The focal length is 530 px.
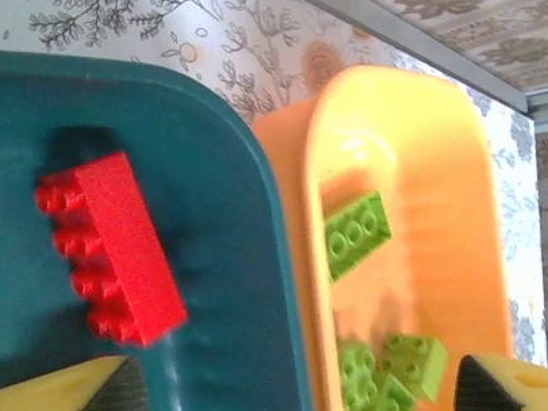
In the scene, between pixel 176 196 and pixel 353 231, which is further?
pixel 353 231

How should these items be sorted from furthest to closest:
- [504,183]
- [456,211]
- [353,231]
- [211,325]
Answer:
[504,183], [456,211], [353,231], [211,325]

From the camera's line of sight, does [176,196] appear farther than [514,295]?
No

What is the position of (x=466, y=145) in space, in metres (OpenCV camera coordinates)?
(0.114, -0.036, 0.308)

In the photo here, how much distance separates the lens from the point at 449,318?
0.329 metres

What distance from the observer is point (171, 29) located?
237mm

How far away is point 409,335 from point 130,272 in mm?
202

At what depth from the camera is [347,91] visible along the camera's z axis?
0.223m

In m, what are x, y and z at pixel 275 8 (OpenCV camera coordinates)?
(0.001, -0.108, 0.286)

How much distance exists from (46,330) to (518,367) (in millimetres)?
160

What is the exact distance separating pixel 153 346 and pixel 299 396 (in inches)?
2.57

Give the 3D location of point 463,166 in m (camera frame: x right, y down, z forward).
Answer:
(0.114, -0.023, 0.313)

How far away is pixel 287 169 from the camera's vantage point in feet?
0.684

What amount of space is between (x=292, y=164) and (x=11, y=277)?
0.108 m

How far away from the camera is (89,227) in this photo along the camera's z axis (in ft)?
0.576

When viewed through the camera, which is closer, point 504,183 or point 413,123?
point 413,123

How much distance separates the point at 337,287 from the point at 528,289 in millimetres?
294

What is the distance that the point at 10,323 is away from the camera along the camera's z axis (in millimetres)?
180

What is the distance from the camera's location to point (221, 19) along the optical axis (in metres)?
0.258

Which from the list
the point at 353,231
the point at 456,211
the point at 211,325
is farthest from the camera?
the point at 456,211

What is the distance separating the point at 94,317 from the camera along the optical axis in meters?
0.192

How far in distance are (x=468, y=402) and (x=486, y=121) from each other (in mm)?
421

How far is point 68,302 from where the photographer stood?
0.194 metres
